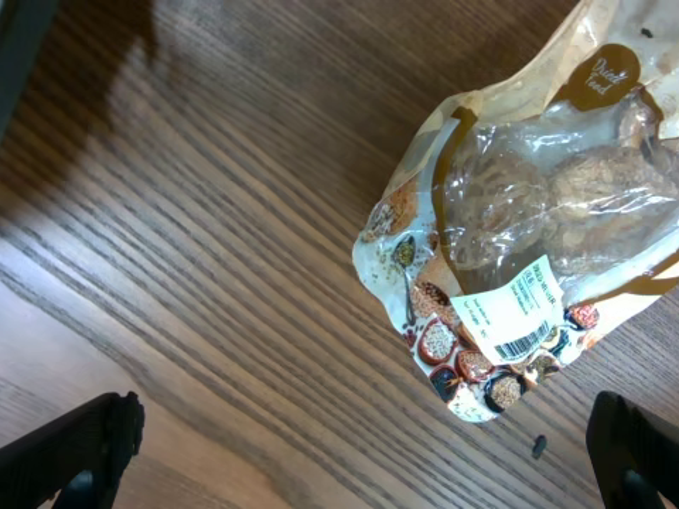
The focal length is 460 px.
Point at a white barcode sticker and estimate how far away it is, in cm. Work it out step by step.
Pixel: (511, 316)
Edges: (473, 335), (561, 294)
Apparent size = √((561 − 473)² + (335 − 294)²) = 97 px
Physical size ≈ 3.7 cm
Distance from the camera = focal length × physical size ÷ apparent size = 460 × 3.7 ÷ 97 = 17.5 cm
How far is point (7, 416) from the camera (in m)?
0.207
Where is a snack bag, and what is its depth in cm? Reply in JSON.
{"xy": [587, 174], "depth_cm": 15.2}
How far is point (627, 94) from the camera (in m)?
0.149
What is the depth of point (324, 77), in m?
0.170
